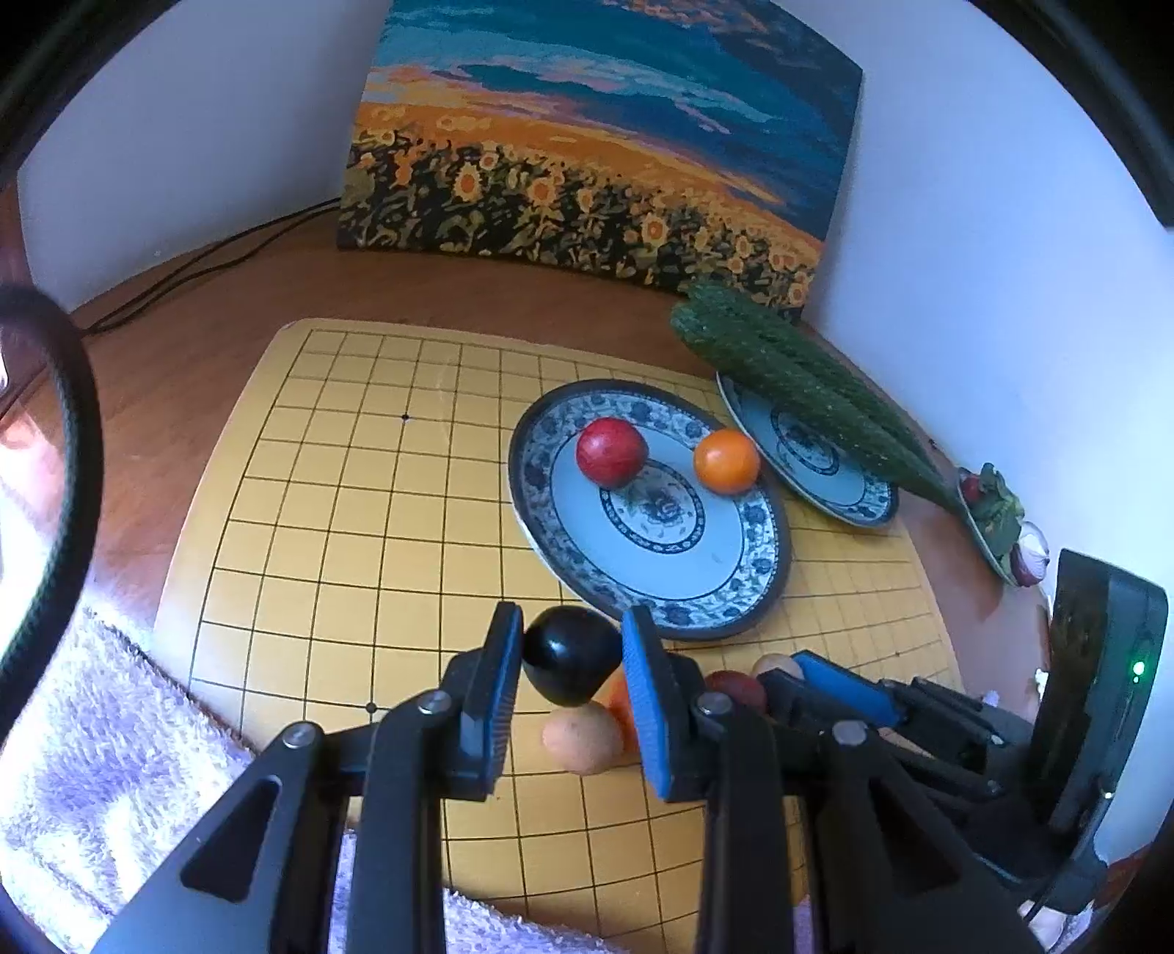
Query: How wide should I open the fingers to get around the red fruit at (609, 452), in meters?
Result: 0.031 meters
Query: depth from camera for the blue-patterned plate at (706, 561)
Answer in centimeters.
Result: 20.6 centimeters
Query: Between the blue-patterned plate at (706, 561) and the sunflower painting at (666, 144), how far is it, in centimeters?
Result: 37.0 centimeters
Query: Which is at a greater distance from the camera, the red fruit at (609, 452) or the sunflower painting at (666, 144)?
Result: the sunflower painting
